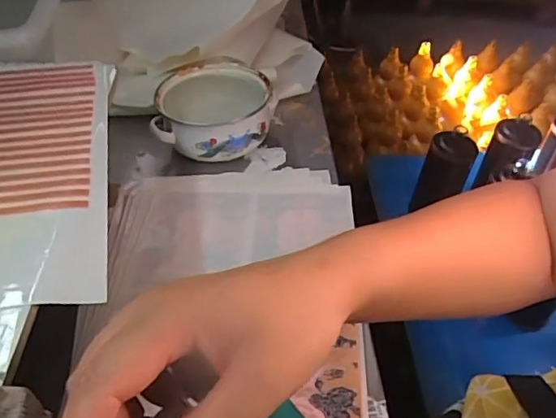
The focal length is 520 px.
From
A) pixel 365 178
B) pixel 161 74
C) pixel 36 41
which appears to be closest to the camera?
pixel 36 41

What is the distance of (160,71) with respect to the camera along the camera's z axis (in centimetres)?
68.4

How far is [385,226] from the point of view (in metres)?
0.33

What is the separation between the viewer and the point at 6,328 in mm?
297

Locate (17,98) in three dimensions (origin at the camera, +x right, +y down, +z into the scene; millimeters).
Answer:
(-235, -99, 468)

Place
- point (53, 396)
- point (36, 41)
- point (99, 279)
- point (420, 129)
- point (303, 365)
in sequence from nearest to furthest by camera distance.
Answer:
point (303, 365), point (99, 279), point (53, 396), point (36, 41), point (420, 129)

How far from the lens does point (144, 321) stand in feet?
0.69

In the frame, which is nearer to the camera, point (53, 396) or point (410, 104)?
point (53, 396)

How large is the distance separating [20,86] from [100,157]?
0.15m

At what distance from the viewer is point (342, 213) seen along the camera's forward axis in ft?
1.79

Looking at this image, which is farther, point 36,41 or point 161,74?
point 161,74

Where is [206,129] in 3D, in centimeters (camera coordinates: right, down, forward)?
(-7.9, -8.7, 57.4)

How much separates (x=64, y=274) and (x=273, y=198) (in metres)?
0.28

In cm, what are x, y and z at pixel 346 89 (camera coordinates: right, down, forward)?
(20.3, -35.1, 153.2)

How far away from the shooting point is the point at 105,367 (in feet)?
0.64

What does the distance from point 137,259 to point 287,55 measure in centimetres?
41.2

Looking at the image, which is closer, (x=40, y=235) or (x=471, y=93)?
(x=40, y=235)

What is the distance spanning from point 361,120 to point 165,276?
3.422ft

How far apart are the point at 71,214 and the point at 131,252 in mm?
148

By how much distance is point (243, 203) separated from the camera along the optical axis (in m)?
0.56

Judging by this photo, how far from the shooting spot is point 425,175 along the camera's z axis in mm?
895

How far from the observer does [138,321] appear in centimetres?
20.9

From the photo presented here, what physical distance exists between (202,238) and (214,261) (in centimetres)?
3.2
